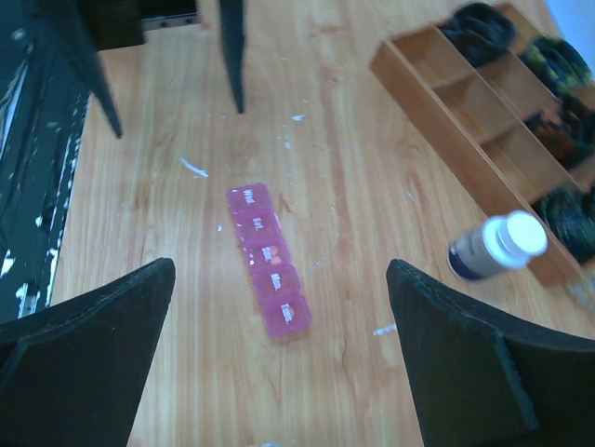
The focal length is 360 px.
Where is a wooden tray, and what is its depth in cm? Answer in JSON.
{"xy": [469, 112], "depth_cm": 48.0}
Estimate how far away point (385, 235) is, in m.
0.388
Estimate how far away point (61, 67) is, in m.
0.385
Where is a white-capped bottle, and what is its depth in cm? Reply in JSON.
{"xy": [503, 246], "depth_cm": 32.3}
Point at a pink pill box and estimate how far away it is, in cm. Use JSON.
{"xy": [290, 316], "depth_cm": 31.1}
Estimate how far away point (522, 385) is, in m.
0.063
